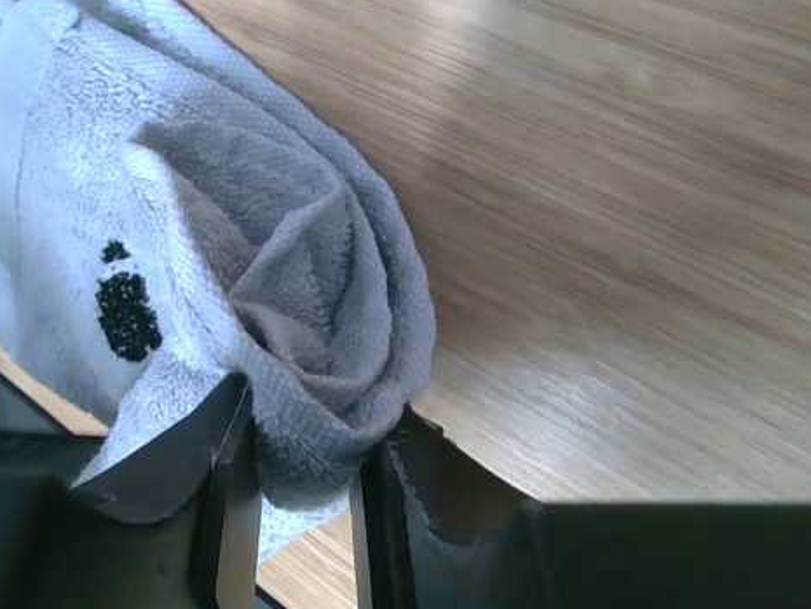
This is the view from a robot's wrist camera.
> How far is the towel at pixel (x=171, y=231) from me, looking through this camera? In meters, please.
Estimated at 0.13 m.
> Side offset from my fingertips to the towel at pixel (x=171, y=231)? In meters, please.
For the towel at pixel (x=171, y=231): 0.03 m left.
